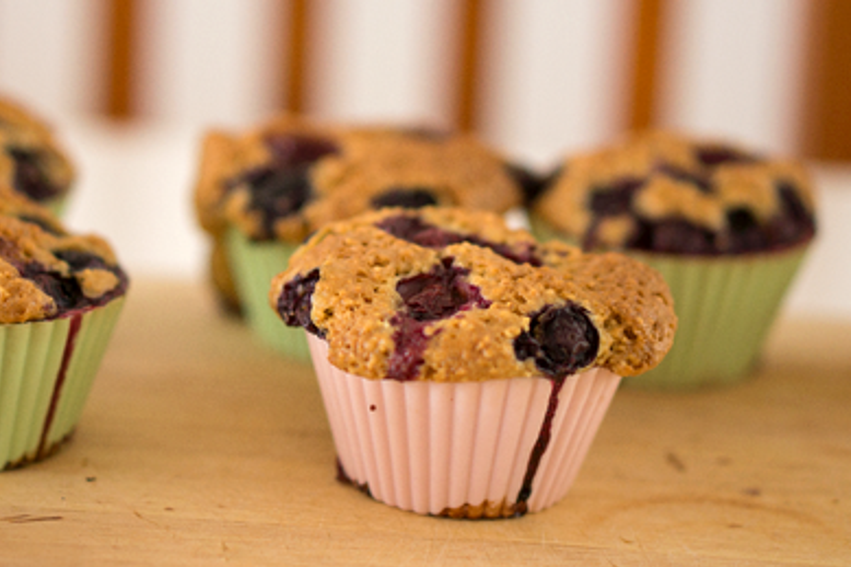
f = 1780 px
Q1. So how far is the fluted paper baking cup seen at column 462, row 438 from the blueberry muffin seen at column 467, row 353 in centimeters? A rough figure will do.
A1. About 2 centimetres

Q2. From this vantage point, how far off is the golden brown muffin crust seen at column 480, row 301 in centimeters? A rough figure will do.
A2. About 37 centimetres

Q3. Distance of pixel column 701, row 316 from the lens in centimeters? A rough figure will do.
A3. About 47 centimetres

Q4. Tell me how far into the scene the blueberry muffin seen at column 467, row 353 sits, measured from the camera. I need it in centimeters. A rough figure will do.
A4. About 35 centimetres

